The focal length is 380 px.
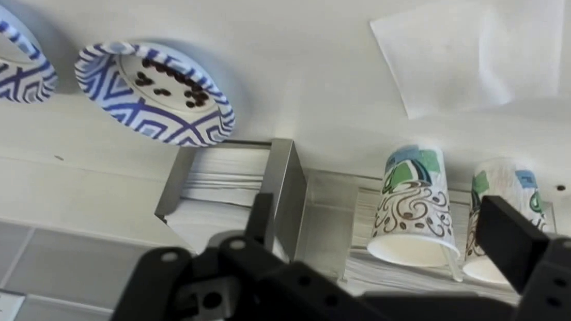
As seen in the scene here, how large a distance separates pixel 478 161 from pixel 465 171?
0.03 m

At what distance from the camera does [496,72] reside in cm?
29.6

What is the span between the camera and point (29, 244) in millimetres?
654

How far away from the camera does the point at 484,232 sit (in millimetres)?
150

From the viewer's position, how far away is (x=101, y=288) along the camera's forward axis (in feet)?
1.99

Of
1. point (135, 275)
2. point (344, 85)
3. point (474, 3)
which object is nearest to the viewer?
point (135, 275)

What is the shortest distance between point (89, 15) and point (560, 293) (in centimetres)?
37.2

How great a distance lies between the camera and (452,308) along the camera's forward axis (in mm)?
89

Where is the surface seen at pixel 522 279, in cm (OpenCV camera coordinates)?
(8.1, 4.1, 12.5)

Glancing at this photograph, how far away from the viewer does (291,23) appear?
0.970ft

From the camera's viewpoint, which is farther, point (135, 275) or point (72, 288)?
point (72, 288)

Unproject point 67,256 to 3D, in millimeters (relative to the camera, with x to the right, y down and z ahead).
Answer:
(-357, 159, 637)

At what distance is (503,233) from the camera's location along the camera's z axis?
13.6cm

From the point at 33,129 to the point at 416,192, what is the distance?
0.53m

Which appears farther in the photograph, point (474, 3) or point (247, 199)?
point (247, 199)

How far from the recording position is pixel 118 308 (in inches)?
3.52

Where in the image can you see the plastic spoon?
(452, 262)

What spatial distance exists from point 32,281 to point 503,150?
0.70 metres
